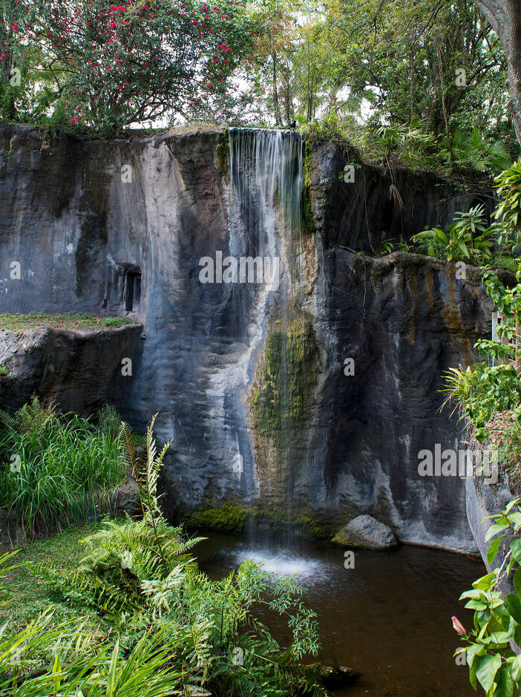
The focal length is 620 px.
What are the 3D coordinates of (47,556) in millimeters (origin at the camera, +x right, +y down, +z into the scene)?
(-1866, 1802, 5460)

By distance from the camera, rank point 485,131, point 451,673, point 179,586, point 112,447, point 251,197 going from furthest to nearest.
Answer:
1. point 485,131
2. point 251,197
3. point 112,447
4. point 451,673
5. point 179,586

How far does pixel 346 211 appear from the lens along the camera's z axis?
847cm

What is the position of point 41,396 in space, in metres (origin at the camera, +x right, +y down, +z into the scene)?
(-2.76, 0.60, 7.72)

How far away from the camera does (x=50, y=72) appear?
33.7ft

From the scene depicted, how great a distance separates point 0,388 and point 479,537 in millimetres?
5243

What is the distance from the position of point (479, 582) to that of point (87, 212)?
877cm

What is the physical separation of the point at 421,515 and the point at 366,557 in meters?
1.00

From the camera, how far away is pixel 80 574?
4447 mm

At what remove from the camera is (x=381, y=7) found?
811 cm

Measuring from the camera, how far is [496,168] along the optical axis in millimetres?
9541

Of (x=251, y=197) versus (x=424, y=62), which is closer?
(x=251, y=197)

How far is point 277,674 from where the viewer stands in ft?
14.4

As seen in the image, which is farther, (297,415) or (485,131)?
(485,131)

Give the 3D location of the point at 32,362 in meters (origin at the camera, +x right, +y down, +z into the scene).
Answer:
(-2.79, 0.16, 7.46)

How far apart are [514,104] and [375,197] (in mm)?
2700

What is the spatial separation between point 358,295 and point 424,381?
1.40 meters

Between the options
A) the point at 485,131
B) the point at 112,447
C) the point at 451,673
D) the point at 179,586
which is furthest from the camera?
the point at 485,131

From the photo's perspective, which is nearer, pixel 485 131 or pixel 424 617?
pixel 424 617

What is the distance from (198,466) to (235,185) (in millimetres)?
4040

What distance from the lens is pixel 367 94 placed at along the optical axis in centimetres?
1228

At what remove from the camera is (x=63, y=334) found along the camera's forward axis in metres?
7.88

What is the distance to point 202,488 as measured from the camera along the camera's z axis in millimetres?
8998
